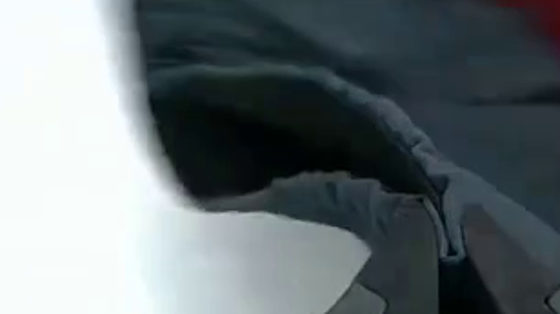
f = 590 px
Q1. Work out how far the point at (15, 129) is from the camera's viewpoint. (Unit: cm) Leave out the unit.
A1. 54.5

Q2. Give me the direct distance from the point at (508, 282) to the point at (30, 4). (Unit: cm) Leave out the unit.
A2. 61.3

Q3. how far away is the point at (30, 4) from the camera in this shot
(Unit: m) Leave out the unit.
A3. 0.601

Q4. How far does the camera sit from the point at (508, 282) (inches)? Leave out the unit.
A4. 2.8

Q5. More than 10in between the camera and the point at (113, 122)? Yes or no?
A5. yes

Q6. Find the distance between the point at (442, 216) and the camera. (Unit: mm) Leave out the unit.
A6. 96

